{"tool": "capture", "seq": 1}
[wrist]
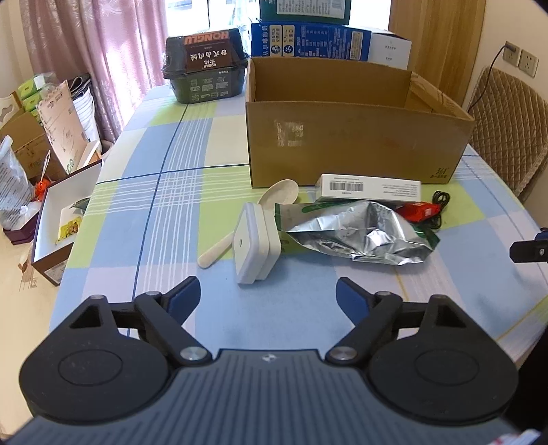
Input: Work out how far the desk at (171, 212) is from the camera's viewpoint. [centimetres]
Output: The desk at (171, 212) has a depth from the camera of 32 cm.
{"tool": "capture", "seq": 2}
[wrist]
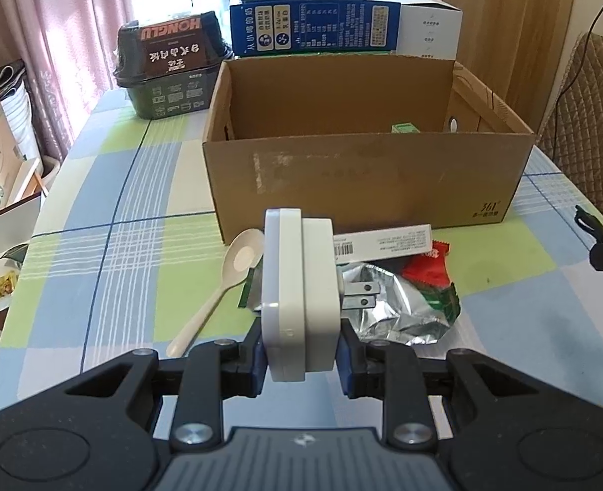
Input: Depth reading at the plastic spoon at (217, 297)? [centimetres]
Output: In this image, the depth of the plastic spoon at (217, 297) is roughly 34 cm.
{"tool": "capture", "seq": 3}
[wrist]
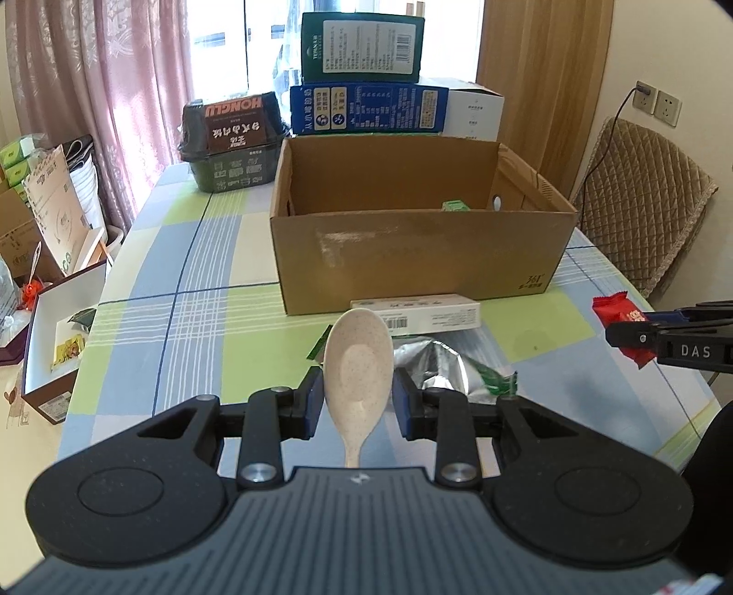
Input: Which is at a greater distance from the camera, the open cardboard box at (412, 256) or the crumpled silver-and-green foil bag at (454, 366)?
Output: As for the open cardboard box at (412, 256) and the crumpled silver-and-green foil bag at (454, 366), the farther away is the open cardboard box.
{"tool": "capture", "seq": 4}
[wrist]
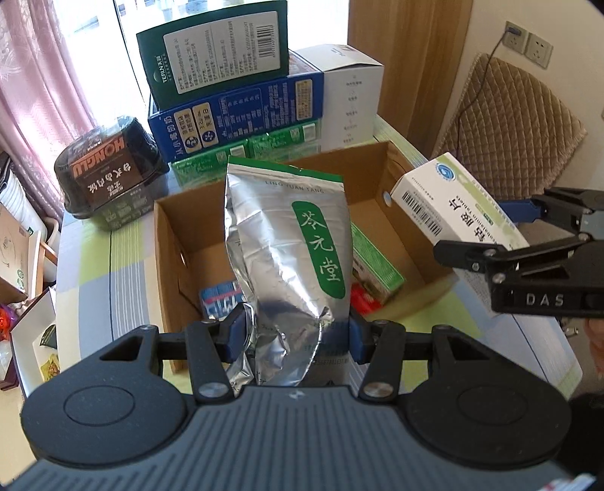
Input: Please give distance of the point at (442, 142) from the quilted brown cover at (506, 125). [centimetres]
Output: The vector from the point at (442, 142) to the quilted brown cover at (506, 125) has a length of 28 cm.
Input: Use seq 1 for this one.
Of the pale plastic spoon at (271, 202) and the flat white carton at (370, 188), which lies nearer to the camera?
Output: Of the flat white carton at (370, 188) and the pale plastic spoon at (271, 202), the one nearer the lens is the flat white carton.
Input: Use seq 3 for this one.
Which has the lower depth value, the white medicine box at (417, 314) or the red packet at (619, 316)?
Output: Between the white medicine box at (417, 314) and the red packet at (619, 316), the lens is nearest to the red packet.
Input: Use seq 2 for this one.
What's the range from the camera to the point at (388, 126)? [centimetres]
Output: The estimated depth of the point at (388, 126) from the camera is 54 cm.
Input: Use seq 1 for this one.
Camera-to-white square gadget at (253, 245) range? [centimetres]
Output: In camera coordinates, the white square gadget at (253, 245) has a depth of 21 cm.
